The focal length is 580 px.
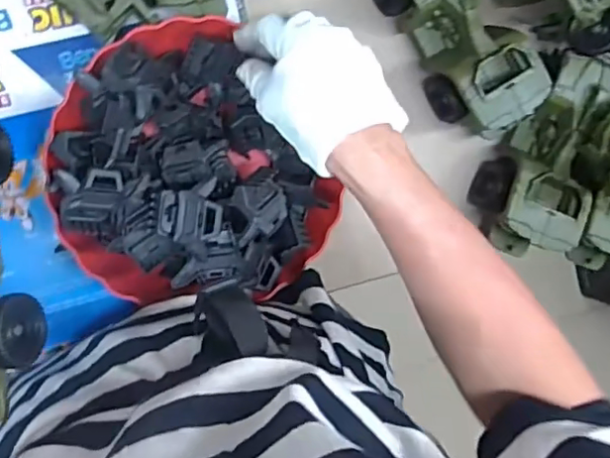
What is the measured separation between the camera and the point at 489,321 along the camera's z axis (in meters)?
0.367

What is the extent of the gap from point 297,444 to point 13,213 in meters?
0.347

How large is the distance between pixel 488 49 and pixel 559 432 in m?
0.316

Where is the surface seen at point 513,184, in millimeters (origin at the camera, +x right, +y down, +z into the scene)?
(180, -41, 544)

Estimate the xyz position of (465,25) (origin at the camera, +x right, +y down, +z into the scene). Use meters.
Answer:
(0.136, -0.175, 0.506)

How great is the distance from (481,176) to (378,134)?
0.858ft

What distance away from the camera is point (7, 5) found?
449 millimetres

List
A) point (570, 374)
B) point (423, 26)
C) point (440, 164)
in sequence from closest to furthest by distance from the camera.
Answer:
point (570, 374) → point (423, 26) → point (440, 164)

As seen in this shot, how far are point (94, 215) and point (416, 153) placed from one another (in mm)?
317

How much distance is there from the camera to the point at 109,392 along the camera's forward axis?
36.3 centimetres

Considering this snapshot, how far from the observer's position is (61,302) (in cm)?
50.8

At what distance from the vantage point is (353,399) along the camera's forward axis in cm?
34.7

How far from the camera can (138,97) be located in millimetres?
419

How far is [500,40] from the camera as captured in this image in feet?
1.700

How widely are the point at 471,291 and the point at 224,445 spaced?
0.172 meters

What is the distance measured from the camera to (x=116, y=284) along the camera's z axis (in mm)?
474

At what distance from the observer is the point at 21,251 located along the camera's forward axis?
1.582 ft

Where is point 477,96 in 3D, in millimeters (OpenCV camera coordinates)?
(145, -114, 515)

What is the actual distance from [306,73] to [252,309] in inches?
6.11

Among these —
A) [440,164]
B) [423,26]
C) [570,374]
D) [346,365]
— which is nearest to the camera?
[570,374]

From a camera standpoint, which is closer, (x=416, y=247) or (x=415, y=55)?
(x=416, y=247)

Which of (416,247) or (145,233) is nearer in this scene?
(416,247)
